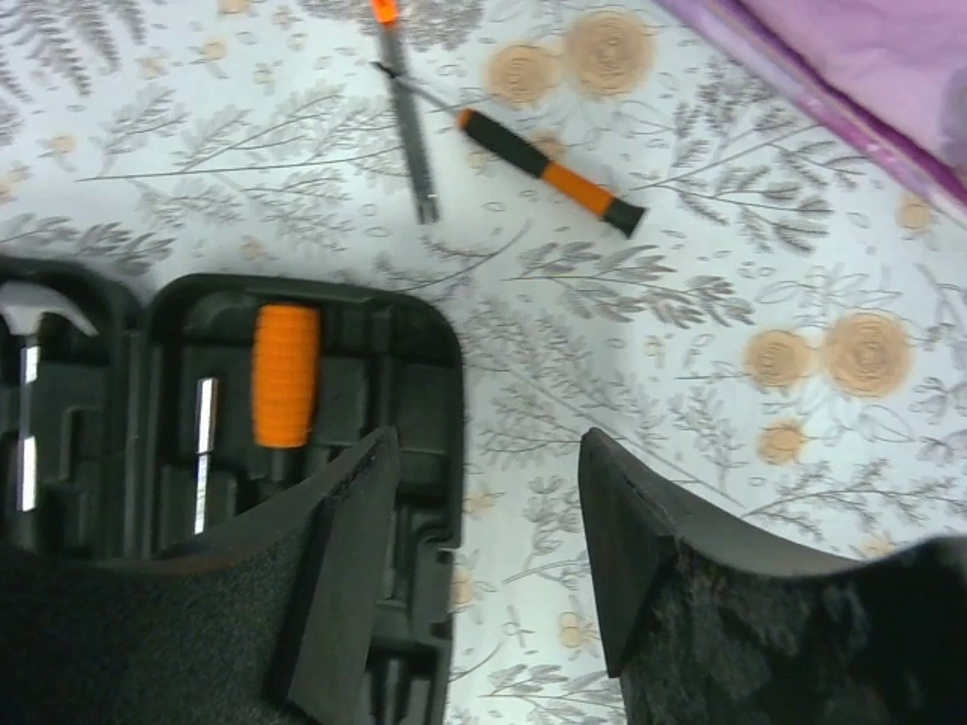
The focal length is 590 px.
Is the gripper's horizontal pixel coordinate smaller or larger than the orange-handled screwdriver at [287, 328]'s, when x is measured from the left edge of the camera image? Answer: larger
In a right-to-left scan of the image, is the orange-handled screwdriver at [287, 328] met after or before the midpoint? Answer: after
